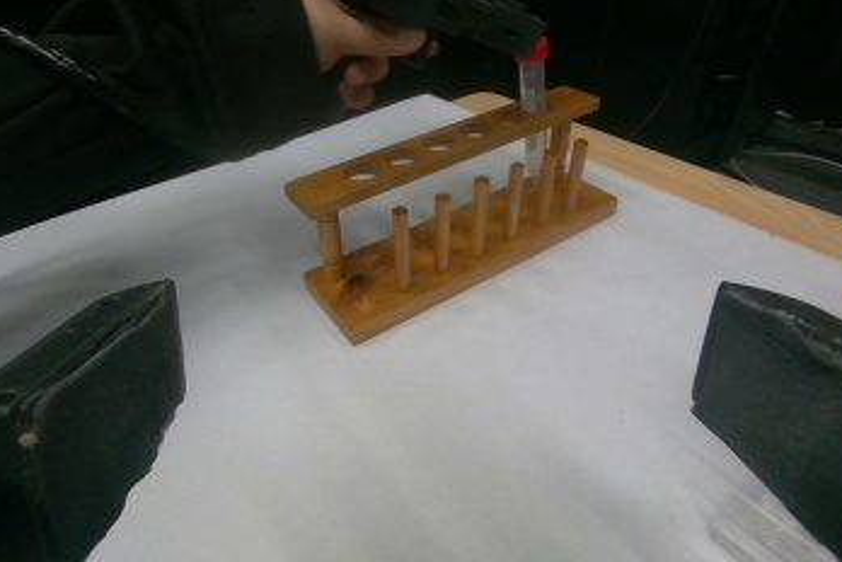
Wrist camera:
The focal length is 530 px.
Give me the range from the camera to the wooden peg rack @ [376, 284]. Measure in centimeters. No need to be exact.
Roughly 34 centimeters from the viewpoint.

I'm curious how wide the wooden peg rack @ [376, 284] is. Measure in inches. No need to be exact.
My estimate is 4 inches.

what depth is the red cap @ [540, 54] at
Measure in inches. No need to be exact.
Roughly 14 inches.

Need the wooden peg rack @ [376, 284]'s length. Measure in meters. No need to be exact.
It's 0.19 meters long.

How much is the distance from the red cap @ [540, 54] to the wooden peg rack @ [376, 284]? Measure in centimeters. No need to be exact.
Best guess: 19 centimeters.

